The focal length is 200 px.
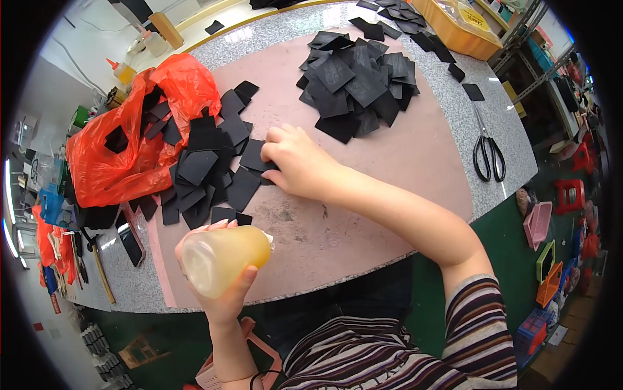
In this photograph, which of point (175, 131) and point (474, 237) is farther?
point (175, 131)

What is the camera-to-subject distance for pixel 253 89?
351 mm

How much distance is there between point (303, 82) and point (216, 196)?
27.1cm

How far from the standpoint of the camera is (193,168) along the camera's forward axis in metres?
0.306

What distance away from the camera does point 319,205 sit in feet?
1.064

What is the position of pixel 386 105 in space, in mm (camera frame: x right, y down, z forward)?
(138, -165, 310)

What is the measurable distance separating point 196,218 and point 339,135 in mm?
300

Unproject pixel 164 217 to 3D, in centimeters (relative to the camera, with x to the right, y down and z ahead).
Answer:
(-30.4, 4.0, 33.5)

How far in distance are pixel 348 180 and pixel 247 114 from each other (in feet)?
0.801

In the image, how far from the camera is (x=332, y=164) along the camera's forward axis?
0.257 meters

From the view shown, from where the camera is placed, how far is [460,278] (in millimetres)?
194

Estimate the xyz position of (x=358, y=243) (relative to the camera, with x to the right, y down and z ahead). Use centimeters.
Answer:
(8.0, 7.3, 31.3)

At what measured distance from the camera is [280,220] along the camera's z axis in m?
0.326

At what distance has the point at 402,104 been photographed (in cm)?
32.4

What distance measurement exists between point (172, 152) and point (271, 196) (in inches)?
8.88

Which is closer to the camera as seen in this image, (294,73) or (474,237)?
(474,237)

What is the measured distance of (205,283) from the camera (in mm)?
153

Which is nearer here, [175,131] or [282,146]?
[282,146]

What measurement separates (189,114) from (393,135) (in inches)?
15.15

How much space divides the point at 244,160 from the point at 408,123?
311mm

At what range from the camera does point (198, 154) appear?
0.308m
